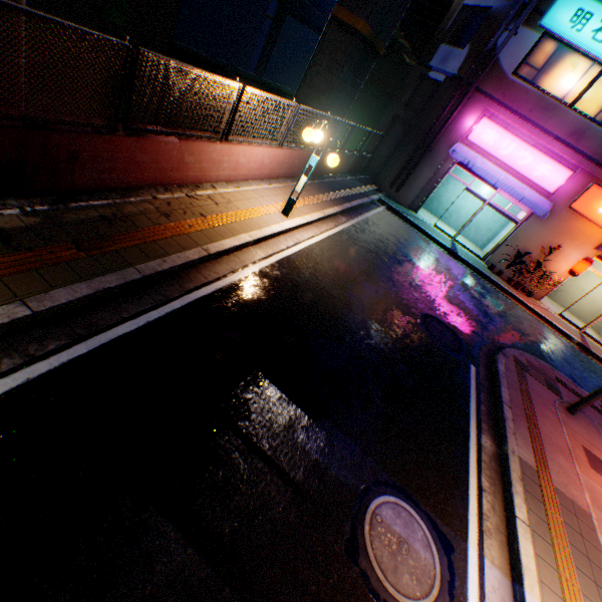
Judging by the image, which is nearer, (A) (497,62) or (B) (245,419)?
(B) (245,419)

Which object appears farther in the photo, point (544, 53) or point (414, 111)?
point (414, 111)

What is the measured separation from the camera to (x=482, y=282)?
14.7 m

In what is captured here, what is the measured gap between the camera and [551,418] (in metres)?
7.63

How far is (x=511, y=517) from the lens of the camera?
15.8 feet

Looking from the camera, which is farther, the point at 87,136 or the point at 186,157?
the point at 186,157

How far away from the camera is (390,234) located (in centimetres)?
1308

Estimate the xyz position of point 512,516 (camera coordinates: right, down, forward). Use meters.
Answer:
(3.08, 3.14, 4.80)

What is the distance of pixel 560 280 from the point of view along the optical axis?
1557 centimetres

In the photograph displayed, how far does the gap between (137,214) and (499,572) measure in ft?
24.2

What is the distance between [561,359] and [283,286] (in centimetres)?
1171

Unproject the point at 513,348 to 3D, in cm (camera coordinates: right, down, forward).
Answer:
(674, 151, 1038)

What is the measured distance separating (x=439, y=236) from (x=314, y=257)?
431 inches

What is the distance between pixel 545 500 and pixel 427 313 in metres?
4.73

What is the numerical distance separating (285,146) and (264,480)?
862 centimetres

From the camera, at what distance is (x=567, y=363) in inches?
477

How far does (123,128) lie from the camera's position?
4921 mm

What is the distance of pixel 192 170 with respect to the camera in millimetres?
6800

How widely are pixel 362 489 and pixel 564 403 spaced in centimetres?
771

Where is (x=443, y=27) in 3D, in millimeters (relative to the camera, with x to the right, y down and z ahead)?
(7059, -13551, 15823)

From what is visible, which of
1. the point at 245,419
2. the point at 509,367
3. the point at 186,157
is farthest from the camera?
the point at 509,367

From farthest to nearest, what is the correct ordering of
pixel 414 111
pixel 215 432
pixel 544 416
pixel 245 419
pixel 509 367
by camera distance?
pixel 414 111 > pixel 509 367 > pixel 544 416 > pixel 245 419 > pixel 215 432

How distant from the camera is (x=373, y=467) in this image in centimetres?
440
